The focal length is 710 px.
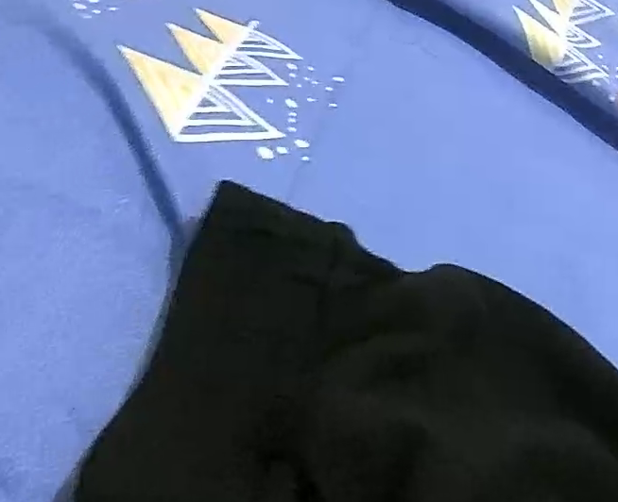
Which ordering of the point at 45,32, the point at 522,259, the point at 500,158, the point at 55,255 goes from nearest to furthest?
1. the point at 55,255
2. the point at 45,32
3. the point at 522,259
4. the point at 500,158

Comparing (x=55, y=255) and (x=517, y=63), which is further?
(x=517, y=63)

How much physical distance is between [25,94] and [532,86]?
39.1 centimetres

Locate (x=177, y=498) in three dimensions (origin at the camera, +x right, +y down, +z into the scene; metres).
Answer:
(-0.034, 0.060, 0.166)

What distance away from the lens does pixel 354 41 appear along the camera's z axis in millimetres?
447

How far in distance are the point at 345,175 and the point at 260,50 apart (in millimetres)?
101

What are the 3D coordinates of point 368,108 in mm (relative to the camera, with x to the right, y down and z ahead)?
(31, -82, 394)

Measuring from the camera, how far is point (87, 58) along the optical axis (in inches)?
12.18

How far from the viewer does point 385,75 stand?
43.2 centimetres

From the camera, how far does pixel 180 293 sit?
0.723 feet

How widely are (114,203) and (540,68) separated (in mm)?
387

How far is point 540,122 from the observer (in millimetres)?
494

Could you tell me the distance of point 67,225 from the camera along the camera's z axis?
0.24 m

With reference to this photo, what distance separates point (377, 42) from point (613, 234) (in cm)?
20.2

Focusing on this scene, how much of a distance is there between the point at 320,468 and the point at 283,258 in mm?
82

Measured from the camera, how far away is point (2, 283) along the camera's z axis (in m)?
0.22

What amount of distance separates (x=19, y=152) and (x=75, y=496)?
0.478ft

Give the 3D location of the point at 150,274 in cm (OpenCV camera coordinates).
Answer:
(-5.6, 0.7, 24.4)

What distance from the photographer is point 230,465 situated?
0.582ft

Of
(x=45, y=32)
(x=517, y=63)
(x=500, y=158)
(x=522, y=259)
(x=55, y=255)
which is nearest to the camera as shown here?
(x=55, y=255)

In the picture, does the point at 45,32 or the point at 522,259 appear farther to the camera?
the point at 522,259

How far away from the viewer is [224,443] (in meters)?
0.18

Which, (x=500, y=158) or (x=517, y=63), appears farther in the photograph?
(x=517, y=63)
